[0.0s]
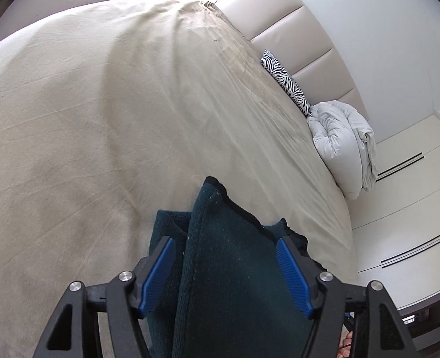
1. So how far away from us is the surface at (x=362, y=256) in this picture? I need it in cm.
About 147.0 cm from the camera.
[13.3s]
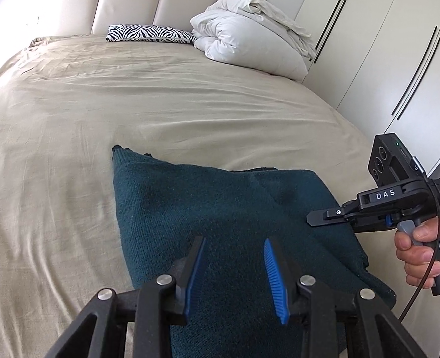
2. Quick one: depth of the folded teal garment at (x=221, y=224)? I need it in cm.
About 17.6 cm.
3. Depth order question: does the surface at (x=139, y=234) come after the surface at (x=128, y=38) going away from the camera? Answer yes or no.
No
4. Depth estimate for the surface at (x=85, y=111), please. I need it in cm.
Roughly 31.6 cm from the viewpoint.
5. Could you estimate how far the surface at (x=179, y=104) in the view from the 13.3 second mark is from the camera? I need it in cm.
Approximately 42.7 cm.
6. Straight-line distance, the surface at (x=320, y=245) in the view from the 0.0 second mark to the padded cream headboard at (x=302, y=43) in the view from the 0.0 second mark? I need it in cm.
~151.3 cm
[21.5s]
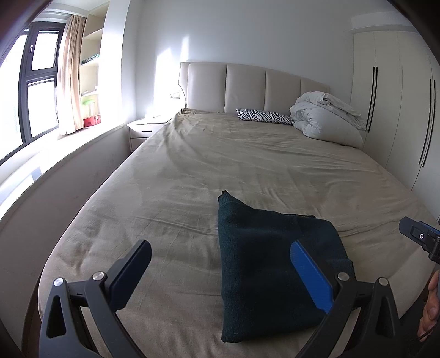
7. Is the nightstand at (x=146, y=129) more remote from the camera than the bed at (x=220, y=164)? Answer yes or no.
Yes
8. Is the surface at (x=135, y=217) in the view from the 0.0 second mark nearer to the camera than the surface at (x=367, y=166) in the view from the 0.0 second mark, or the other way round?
It looks like the surface at (x=135, y=217) in the view from the 0.0 second mark is nearer.
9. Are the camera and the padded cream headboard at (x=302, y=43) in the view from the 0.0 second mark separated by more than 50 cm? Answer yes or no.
Yes
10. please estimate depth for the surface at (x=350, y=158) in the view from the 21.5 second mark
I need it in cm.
Roughly 89.6 cm.
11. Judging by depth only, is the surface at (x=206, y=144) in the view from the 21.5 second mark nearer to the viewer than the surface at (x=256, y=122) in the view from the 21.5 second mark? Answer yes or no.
Yes
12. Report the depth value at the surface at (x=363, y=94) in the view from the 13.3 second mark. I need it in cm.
141.0 cm or so.
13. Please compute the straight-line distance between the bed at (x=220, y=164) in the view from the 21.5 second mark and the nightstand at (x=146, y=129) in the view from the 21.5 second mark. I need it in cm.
About 149.5 cm, straight-line.
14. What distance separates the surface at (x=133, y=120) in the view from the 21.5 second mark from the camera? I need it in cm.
Close to 192.2 cm.
